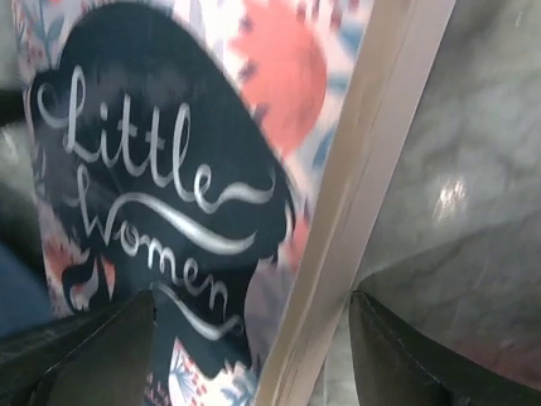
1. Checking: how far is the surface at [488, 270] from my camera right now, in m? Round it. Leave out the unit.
0.12
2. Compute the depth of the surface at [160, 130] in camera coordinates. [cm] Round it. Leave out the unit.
13
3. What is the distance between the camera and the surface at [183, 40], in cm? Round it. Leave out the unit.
11
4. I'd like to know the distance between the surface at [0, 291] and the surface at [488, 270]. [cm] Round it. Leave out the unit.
22
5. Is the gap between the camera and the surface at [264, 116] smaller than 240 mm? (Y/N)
Y
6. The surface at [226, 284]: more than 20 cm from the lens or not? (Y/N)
N
